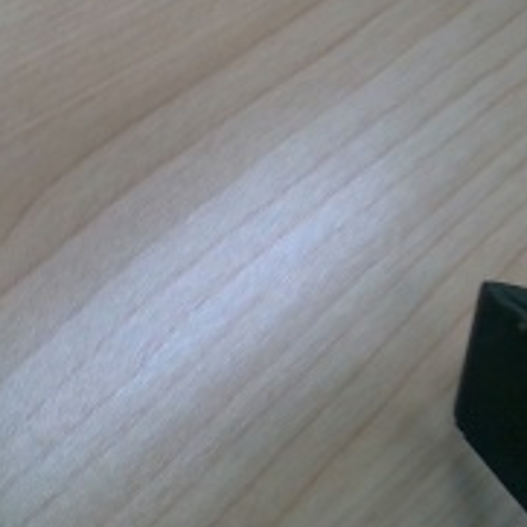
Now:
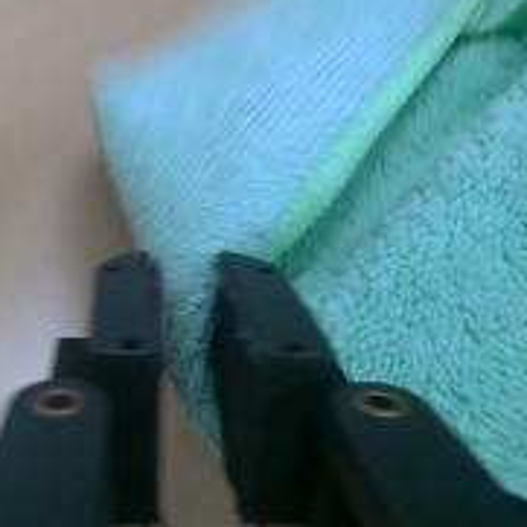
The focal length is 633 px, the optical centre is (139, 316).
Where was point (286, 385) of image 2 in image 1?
on the gripper
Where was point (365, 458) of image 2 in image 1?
on the gripper
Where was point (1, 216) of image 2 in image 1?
out of view
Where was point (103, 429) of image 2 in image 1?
on the gripper
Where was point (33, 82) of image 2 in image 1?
out of view
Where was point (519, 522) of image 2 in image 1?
on the gripper
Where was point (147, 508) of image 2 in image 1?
on the gripper
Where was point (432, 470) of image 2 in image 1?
on the gripper
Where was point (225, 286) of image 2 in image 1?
on the gripper
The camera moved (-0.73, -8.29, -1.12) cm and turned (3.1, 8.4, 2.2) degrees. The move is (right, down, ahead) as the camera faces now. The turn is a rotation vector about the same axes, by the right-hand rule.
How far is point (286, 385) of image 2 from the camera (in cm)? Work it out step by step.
In image 1: it moves with the camera, so can't triangulate
Depth by eye: about 8.0 cm
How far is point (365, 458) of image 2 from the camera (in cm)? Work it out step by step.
In image 1: it moves with the camera, so can't triangulate
Depth by eye: about 6.6 cm
